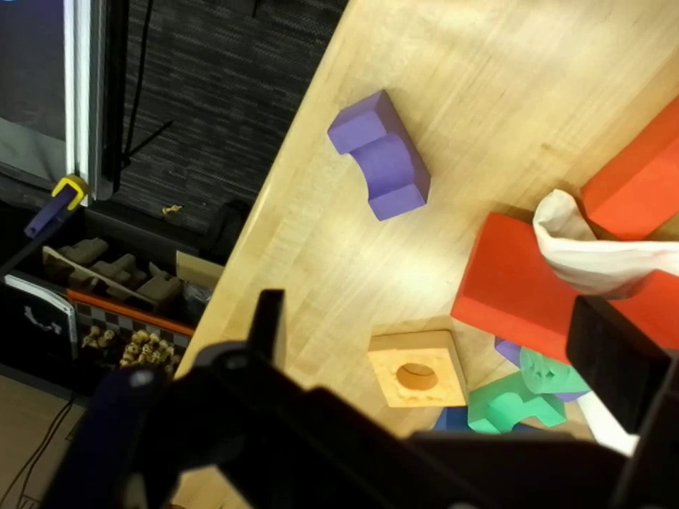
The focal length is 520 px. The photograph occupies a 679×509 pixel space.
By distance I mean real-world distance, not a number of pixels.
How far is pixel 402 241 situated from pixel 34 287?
1.297 metres

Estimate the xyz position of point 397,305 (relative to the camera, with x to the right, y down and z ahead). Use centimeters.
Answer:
(5.2, 4.6, 46.8)

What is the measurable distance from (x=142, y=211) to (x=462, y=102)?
159.3 centimetres

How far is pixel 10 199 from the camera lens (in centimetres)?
186.7

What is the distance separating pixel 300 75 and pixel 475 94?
3.652ft

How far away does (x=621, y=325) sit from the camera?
13.8cm

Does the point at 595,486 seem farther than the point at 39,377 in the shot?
No

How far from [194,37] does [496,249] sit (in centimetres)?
127.7

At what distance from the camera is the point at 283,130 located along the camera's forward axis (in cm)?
147.6

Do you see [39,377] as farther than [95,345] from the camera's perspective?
No

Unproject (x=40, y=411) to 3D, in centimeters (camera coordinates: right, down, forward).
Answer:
(-67.0, 35.2, 115.8)

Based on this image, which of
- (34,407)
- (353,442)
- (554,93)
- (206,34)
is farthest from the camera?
(206,34)

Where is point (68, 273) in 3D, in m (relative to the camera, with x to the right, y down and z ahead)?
(-0.779, 0.054, 1.487)

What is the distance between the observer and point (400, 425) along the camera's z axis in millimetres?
575

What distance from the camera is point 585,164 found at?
35.2 cm

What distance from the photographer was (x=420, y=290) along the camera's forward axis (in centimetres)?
45.0

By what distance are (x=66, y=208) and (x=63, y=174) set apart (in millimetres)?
67

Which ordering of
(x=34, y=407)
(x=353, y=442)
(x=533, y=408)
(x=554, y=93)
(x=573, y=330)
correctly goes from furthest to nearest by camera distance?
(x=34, y=407) > (x=533, y=408) > (x=554, y=93) > (x=573, y=330) > (x=353, y=442)

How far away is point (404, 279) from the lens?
447 millimetres

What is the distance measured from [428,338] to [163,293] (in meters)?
1.207

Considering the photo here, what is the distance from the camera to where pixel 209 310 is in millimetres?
531

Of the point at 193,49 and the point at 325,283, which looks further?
the point at 193,49

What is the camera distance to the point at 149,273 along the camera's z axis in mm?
1647
